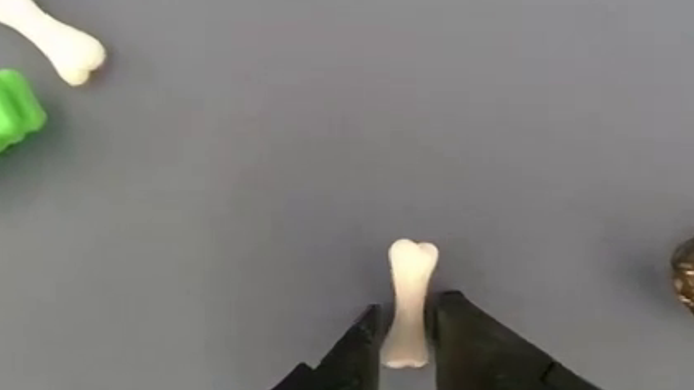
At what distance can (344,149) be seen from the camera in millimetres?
104

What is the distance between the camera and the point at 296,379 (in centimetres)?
6.8

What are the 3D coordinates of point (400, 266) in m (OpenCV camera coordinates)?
(0.010, 0.014, 0.104)

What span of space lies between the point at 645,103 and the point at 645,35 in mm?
13

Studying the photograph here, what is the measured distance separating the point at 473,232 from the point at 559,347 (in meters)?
0.031

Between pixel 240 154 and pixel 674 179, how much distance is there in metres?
0.087

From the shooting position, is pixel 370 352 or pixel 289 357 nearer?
pixel 370 352

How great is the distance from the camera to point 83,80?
98 millimetres

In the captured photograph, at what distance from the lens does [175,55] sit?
10.1 cm

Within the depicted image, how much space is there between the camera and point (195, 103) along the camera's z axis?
0.102m

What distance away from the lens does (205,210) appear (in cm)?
10.3

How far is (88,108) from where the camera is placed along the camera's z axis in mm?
101

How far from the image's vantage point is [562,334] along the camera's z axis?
4.29 inches

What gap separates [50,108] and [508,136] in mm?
87

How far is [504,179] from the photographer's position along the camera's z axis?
0.106 metres

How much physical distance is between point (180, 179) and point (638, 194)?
0.091 metres

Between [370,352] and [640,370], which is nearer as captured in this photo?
[370,352]

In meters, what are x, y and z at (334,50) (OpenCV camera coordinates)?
(-0.002, -0.027, 0.103)

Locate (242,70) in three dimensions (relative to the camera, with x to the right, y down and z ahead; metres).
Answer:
(-0.020, -0.023, 0.102)

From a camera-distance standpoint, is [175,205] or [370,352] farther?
[175,205]
